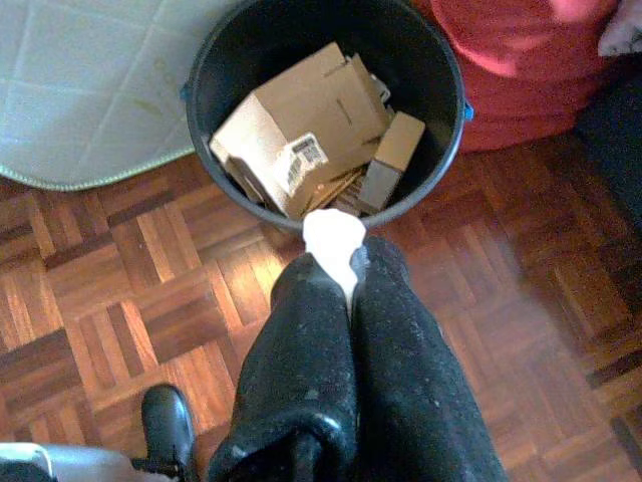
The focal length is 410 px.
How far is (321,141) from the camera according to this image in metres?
0.502

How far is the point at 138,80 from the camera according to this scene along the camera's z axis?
44.4 centimetres

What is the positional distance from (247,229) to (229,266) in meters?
0.068

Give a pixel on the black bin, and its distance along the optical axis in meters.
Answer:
(327, 105), 0.475 meters

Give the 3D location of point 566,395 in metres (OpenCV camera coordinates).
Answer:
(0.394, 0.247, 0.628)

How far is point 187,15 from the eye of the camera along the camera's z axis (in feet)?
1.292

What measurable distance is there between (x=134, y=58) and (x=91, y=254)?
0.370 meters

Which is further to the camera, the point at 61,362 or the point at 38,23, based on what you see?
the point at 61,362

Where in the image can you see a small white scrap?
(333, 241)

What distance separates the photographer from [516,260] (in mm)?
668

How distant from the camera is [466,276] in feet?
2.167

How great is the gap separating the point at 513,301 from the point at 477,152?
25.8 cm

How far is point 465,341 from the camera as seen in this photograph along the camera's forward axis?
25.44 inches

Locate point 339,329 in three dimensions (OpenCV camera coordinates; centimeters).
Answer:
(0.3, 1.4, 6.2)

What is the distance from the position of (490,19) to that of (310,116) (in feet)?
0.699

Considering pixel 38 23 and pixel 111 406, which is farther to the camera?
pixel 111 406

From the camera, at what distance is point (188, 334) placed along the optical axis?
63.4 cm

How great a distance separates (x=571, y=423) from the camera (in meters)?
0.624
